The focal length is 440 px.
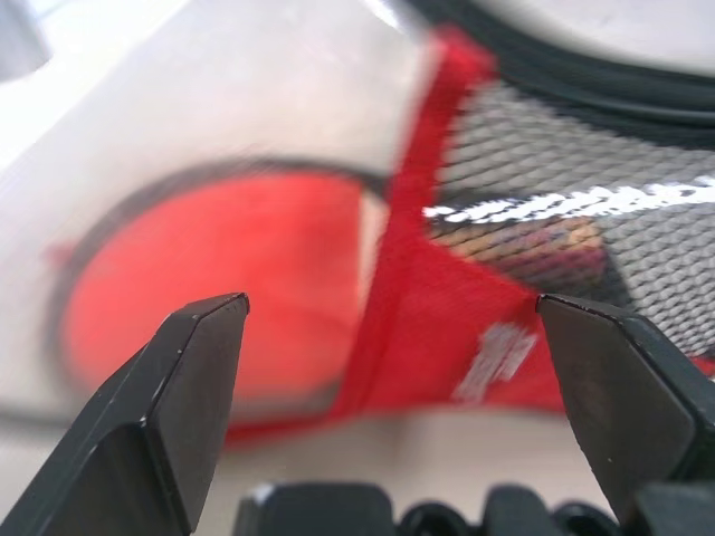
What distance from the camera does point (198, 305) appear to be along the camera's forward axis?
88 millimetres

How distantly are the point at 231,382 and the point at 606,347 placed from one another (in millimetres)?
72

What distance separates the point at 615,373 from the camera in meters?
0.075

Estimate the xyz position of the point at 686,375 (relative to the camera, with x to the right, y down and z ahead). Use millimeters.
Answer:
(49, 15, 65)

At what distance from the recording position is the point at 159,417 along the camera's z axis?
0.060 meters

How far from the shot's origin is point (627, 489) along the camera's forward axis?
71mm

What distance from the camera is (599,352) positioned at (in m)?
0.080

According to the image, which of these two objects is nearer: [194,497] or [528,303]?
[194,497]

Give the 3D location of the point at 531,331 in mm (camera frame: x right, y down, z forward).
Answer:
(43, 14, 109)

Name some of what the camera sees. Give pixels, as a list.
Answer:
- case (457, 336)

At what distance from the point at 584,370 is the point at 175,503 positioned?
75 mm

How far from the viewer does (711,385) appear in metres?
0.064

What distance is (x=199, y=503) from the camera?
7.1 centimetres

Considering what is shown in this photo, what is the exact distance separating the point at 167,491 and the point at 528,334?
86 mm

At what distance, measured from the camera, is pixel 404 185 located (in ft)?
0.283

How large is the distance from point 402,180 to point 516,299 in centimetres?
4.2

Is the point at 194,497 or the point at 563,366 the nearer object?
the point at 194,497

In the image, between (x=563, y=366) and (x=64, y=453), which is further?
(x=563, y=366)
